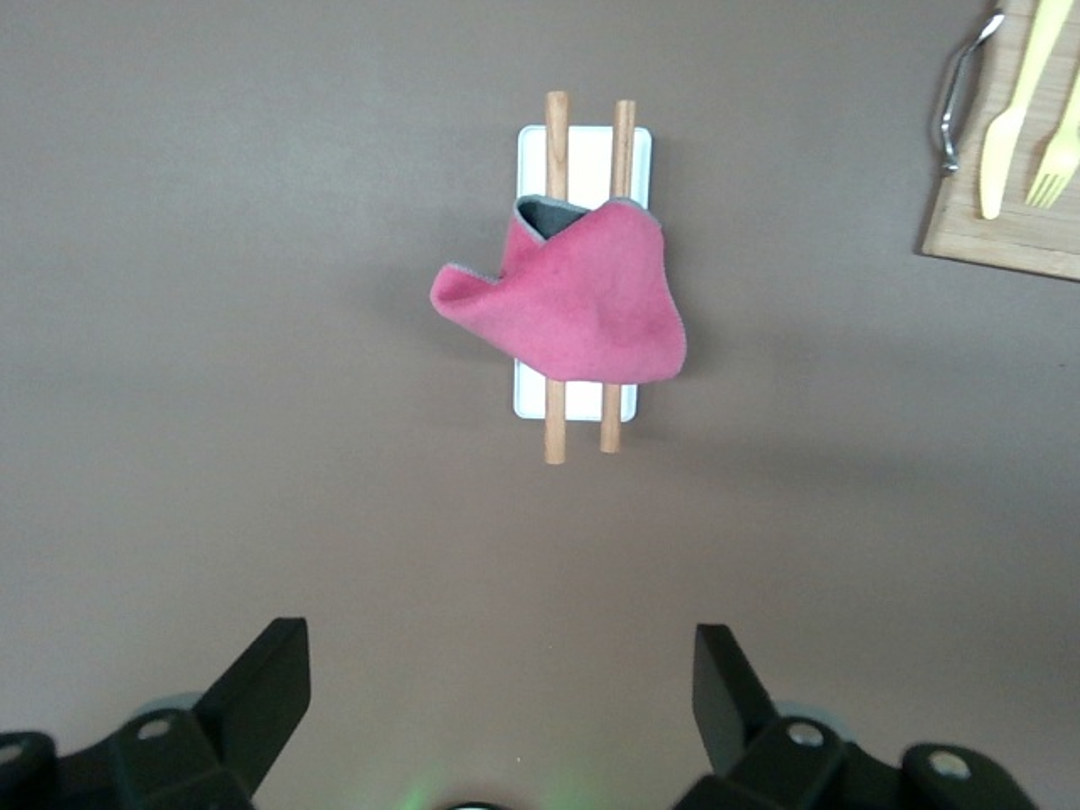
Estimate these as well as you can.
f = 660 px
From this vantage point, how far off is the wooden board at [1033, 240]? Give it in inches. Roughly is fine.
Maybe 20 in.
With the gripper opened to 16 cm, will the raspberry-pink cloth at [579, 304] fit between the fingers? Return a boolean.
true
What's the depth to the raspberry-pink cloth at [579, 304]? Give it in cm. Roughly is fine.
Somewhere near 42 cm.
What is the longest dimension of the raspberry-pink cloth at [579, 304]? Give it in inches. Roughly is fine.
Maybe 6 in.
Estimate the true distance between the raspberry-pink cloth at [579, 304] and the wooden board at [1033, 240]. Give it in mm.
Looks like 386 mm.
